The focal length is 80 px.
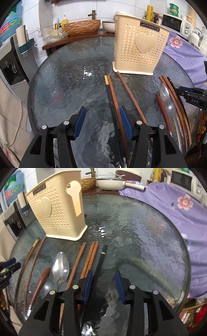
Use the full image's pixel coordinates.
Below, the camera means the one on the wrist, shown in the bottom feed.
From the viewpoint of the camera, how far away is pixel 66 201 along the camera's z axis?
10.6 cm

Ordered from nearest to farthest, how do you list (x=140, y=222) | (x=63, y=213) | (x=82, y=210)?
(x=63, y=213), (x=82, y=210), (x=140, y=222)

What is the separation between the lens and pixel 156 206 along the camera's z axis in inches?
16.50

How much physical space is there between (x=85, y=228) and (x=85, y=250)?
7.2 cm

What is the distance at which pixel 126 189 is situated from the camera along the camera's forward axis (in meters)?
0.524

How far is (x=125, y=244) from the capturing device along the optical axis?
0.566ft

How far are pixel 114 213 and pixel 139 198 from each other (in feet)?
1.446

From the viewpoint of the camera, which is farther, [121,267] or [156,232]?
[156,232]

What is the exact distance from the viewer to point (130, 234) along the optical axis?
19.1cm

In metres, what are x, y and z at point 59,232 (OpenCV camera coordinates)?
(-0.112, -0.050, 0.177)

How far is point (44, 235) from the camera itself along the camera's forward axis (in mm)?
213

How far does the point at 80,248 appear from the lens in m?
0.170

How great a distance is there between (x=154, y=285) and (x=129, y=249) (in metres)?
0.089

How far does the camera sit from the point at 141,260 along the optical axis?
0.479 ft

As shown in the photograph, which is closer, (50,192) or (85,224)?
(50,192)

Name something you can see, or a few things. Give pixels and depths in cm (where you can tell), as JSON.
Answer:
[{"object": "purple floral cloth", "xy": [174, 210]}, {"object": "white pan", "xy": [110, 184], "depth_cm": 48.4}, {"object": "black chopstick", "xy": [101, 261], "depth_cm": 14.5}, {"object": "wooden-handled utensil", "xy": [41, 282], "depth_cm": 10.8}, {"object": "metal spoon", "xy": [60, 266], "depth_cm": 12.4}]

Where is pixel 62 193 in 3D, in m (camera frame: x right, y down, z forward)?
(-0.068, -0.095, 0.092)

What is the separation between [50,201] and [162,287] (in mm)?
265
